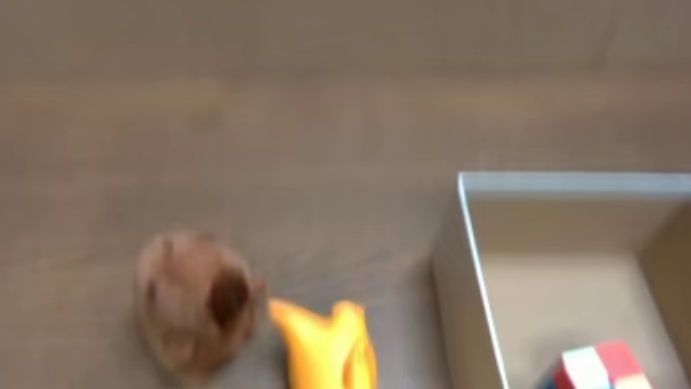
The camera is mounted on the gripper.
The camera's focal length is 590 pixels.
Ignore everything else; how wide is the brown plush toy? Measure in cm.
9.6 cm

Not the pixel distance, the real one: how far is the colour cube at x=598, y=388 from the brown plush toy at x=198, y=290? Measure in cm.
27.3 cm

